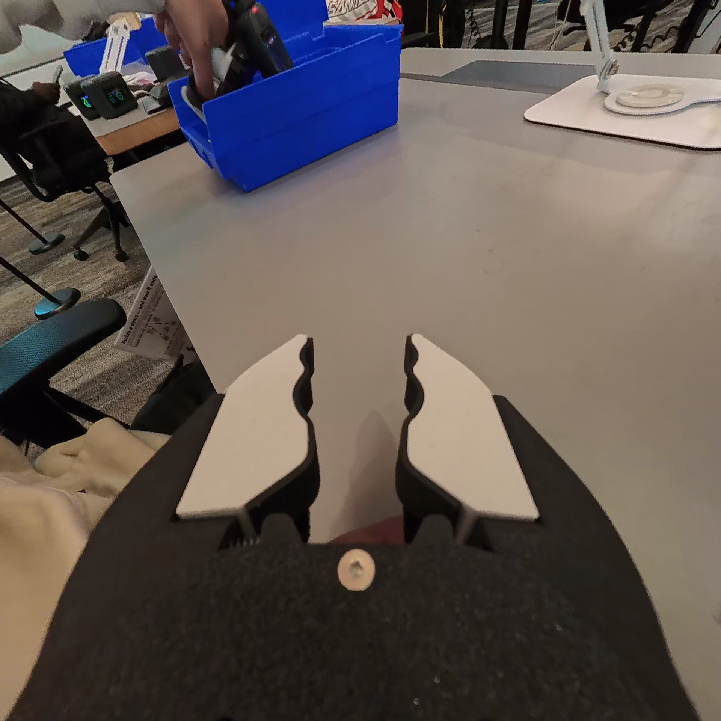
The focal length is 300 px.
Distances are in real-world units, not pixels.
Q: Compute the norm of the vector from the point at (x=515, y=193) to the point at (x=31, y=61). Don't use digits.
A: five thousand four hundred forty-five millimetres
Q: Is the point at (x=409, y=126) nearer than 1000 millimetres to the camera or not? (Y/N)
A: Y
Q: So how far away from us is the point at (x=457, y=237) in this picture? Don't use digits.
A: two hundred eighty millimetres
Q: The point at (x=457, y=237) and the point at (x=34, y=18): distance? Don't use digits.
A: four hundred fifty-three millimetres
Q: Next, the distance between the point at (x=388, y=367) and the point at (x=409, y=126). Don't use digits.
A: four hundred thirty-seven millimetres
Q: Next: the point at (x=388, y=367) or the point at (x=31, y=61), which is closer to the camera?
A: the point at (x=388, y=367)
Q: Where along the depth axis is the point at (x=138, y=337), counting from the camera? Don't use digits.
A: five hundred ninety millimetres
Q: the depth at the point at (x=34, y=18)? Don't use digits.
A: two hundred eighty-eight millimetres
